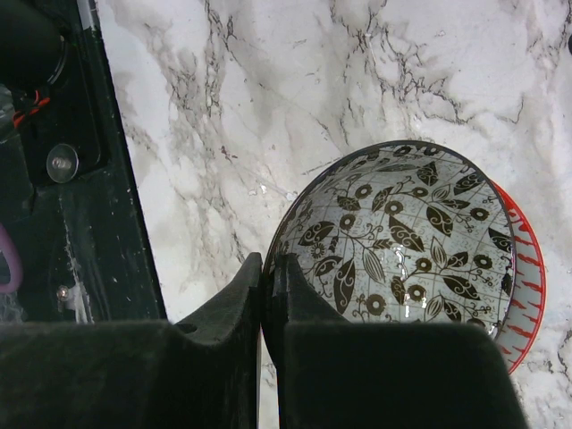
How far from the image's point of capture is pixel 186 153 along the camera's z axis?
9.86 inches

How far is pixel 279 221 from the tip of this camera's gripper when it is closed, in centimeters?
8.5

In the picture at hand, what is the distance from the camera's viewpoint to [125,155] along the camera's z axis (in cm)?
26.5

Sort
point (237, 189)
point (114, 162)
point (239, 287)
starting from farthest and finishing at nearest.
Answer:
point (114, 162), point (237, 189), point (239, 287)

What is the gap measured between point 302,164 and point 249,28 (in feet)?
0.336

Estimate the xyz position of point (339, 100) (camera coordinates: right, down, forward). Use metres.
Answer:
(0.033, -0.074, 0.224)

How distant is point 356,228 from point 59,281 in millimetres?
240

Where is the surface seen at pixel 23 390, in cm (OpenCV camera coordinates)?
(-2.3, 1.5, 3.0)

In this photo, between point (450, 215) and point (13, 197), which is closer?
point (450, 215)

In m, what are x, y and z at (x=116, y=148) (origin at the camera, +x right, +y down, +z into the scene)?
(-0.130, -0.051, 0.266)

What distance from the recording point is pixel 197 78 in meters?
0.249

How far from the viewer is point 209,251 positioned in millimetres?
245

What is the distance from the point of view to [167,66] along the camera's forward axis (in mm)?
256

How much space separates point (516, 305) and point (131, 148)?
0.259 meters

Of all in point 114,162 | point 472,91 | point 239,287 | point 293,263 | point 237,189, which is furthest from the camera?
point 114,162

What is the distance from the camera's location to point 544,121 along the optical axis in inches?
7.69

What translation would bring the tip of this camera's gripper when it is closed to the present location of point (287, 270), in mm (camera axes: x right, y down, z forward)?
(7, 0, -30)

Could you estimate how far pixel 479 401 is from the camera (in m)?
0.030

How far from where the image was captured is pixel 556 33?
0.639ft

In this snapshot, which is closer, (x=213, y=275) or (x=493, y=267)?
(x=493, y=267)

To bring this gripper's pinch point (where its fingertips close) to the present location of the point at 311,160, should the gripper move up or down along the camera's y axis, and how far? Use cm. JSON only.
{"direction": "up", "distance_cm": 5.4}

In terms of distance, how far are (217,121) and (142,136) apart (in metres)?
0.061

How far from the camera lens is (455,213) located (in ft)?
0.545

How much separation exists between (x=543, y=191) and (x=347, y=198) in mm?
120

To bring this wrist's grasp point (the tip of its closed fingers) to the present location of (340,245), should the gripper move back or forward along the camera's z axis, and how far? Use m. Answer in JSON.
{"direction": "forward", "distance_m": 0.019}

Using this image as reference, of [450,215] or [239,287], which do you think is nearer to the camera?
[239,287]

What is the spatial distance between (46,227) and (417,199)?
0.910 ft
